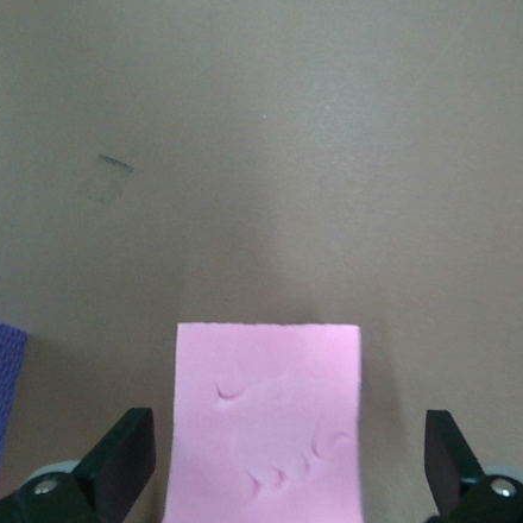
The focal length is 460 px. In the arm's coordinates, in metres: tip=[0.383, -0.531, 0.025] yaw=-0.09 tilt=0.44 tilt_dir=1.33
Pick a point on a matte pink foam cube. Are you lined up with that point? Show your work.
Matte pink foam cube: pixel (264, 428)
Going straight down, the gripper lands at: (289, 436)
Gap right in the picture ≈ -0.007 m
Gap up in the picture ≈ 0.002 m
Picture right, in the arm's axes = (cos(yaw), sin(yaw)) = (cos(-0.09), sin(-0.09)) = (0.996, -0.090)
Picture up, in the arm's axes = (-sin(yaw), cos(yaw)) = (0.090, 0.996)
Move = gap right × picture right + gap up × picture up = -0.007 × (0.996, -0.090) + 0.002 × (0.090, 0.996) = (-0.007, 0.003) m
New position = tip + move = (0.383, -0.531) + (-0.007, 0.003) = (0.376, -0.528) m
Length of the move = √((-0.007)² + 0.003²) = 0.008 m
Lined up (within 0.02 m)? 0.008 < 0.02, so yes
